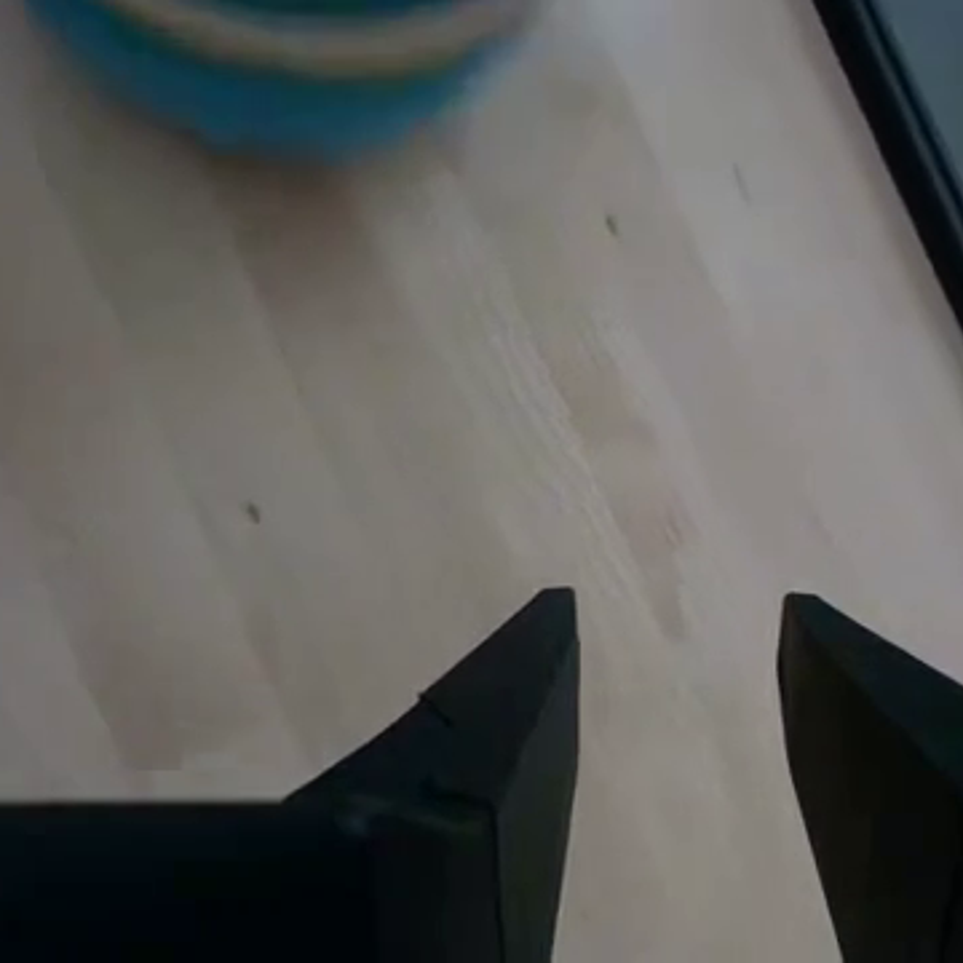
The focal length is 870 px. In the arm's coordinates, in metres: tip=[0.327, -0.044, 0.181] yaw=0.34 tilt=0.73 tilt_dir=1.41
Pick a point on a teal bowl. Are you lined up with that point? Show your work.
Teal bowl: pixel (255, 108)
Spot straight below the gripper: (392, 683)
Gap right in the image ≈ -0.059 m
Gap up in the image ≈ 0.149 m
Image right, in the arm's axes = (cos(yaw), sin(yaw)) = (cos(0.34), sin(0.34)) = (0.943, 0.333)
Image up, in the arm's axes = (-sin(yaw), cos(yaw)) = (-0.333, 0.943)
Move = gap right × image right + gap up × image up = -0.059 × (0.943, 0.333) + 0.149 × (-0.333, 0.943) = (-0.105, 0.121) m
Goal = tip + move = (0.327, -0.044) + (-0.105, 0.121) = (0.222, 0.077) m
Distance to move = √((-0.105)² + 0.121²) = 0.160 m
Lined up (within 0.02 m)? 0.160 ≥ 0.02, so no
